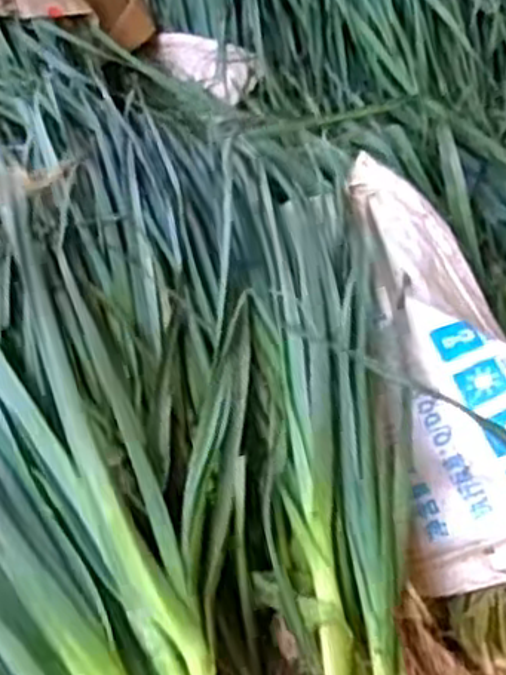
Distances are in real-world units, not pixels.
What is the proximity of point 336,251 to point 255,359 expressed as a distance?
136mm

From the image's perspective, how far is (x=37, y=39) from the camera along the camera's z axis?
1.150 m

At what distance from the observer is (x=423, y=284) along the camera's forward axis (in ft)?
2.527

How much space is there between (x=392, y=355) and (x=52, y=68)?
653 mm

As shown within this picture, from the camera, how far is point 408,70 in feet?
4.009

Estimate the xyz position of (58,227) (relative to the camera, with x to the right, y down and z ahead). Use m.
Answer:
(-0.153, -0.086, 0.758)

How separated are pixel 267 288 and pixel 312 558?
9.79 inches

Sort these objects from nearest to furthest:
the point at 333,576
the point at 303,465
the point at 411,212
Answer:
the point at 333,576, the point at 303,465, the point at 411,212

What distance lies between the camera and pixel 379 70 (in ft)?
4.021

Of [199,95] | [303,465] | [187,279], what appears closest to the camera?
[303,465]

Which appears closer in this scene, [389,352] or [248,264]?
[389,352]

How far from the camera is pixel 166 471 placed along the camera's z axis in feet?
1.891

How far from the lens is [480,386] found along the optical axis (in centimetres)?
67.0

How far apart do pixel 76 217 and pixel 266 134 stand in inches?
10.84

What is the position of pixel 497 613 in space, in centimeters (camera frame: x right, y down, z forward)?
(15.2, 17.2, 59.8)

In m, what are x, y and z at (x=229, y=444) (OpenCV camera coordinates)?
(-0.015, 0.066, 0.585)

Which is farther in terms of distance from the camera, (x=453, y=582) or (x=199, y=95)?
(x=199, y=95)

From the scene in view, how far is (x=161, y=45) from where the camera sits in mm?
1345

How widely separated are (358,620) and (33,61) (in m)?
0.855

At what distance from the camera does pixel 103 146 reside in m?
0.887

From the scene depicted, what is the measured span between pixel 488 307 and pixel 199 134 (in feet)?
1.147

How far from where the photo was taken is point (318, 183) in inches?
33.23

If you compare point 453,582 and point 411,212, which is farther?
point 411,212
